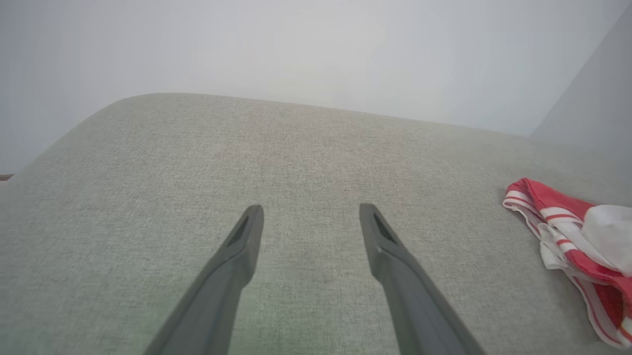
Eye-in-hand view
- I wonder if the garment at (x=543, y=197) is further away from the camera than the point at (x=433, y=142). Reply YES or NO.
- NO
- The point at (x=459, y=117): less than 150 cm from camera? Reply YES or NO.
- YES
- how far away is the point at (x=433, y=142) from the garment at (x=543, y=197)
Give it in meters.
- 0.120 m
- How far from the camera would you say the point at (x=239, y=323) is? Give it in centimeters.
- 13.9 cm
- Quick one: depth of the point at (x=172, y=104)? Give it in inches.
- 12.7 in
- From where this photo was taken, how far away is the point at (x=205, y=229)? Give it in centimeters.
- 18.1 cm
